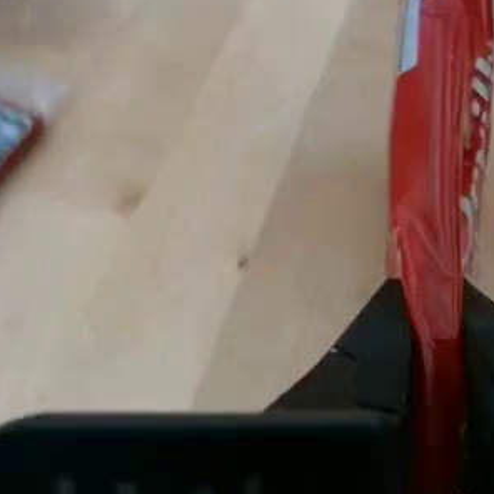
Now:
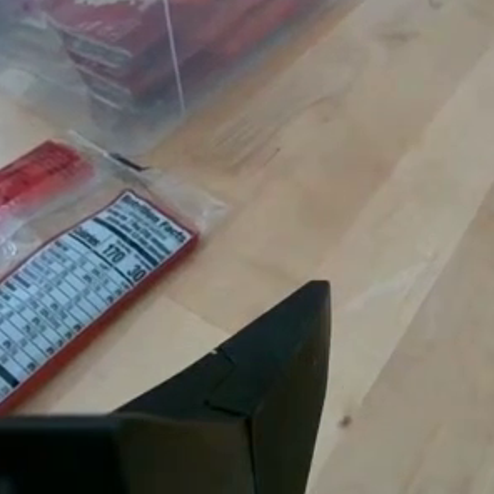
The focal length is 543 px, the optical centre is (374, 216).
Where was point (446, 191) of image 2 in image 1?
[301, 26]
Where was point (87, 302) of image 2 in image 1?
out of view
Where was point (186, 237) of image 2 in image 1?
[26, 123]
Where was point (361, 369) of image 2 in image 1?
[248, 213]
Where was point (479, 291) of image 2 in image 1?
[350, 117]
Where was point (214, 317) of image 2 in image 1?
[83, 199]
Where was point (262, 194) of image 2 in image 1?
[103, 64]
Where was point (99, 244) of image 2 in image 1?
out of view
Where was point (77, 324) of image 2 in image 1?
out of view
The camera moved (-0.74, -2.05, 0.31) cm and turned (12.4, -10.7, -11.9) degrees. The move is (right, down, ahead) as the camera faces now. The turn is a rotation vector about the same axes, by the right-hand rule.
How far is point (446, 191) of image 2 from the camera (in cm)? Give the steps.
Match in image 1: (301, 26)
Lens distortion: small
Without the rotation = (301, 26) rotated by (-12.4, 10.7, 11.9) degrees = (430, 150)
Parallax in y = 150 - 191 = -41 px
Pixels from centre = 150 - 216 = -66 px
Depth = (focal length · move down - pixels from centre · move ahead) / parallax = (543 · (-2.05) - (-66) · 0.31) / (-41) = (-1113.15 - (-20.46)) / (-41) = -1092.69 / (-41) = 26.7 cm
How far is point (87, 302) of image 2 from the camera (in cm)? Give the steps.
Match in image 1: out of view, so can't triangulate
Estimated depth ≈ 20.3 cm
